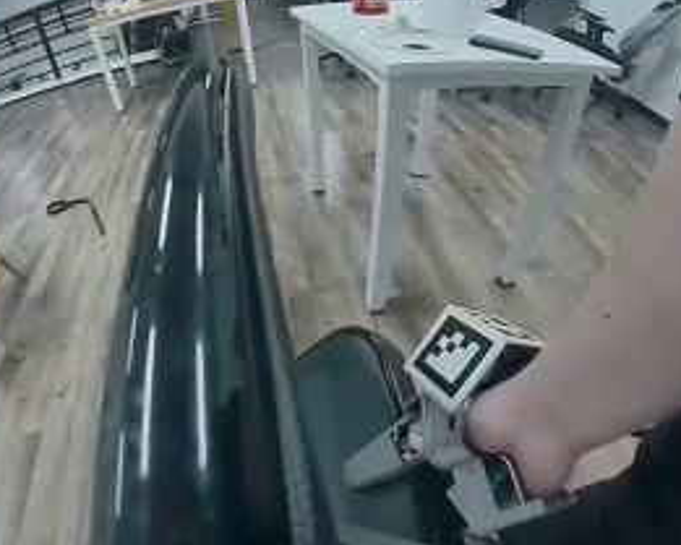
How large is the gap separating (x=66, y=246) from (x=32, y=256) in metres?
0.180

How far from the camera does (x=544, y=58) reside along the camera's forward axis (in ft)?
2.623

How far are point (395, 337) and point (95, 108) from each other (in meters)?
3.310

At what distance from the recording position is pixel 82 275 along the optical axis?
1.384 m

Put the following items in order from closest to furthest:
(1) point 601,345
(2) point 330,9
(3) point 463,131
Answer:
(1) point 601,345, (2) point 330,9, (3) point 463,131

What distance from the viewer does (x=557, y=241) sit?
157.9cm

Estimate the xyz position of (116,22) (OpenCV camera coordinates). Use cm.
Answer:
(-148.8, -186.7, 233.8)

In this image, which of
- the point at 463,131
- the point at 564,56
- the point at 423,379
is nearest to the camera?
the point at 423,379

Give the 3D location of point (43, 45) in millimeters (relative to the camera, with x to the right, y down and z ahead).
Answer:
(-3235, -2802, 3505)

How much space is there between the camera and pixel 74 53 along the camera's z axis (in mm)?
3738

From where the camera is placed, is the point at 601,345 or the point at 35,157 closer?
the point at 601,345

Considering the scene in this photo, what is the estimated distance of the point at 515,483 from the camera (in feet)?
0.806

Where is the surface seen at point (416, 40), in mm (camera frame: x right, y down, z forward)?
(182, -518, 854)

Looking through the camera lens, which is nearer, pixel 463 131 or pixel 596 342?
pixel 596 342

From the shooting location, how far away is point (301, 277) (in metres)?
1.383

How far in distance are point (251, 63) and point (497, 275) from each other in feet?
8.735

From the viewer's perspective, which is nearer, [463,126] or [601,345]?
[601,345]

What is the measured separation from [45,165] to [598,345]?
118.20 inches

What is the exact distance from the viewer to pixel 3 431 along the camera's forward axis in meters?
0.857

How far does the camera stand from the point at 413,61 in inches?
28.68

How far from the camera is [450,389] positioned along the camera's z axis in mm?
281

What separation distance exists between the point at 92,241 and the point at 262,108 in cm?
156.2

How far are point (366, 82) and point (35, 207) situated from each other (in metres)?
2.455
